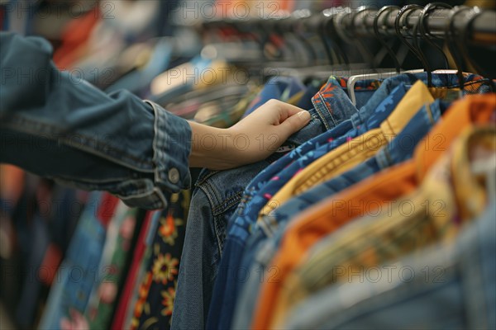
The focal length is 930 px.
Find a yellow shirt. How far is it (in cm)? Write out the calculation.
Location: (353, 149)
Endpoints: (259, 215), (431, 95)
Size in the image = √((431 - 259)² + (215 - 95)²) = 210 px
True size ≈ 28.0 cm
Depth = focal length · true size / size in the image = 930 · 28.0 / 210 = 124.0 cm
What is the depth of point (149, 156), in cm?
130.9
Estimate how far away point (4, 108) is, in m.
1.237
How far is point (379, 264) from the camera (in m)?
0.998
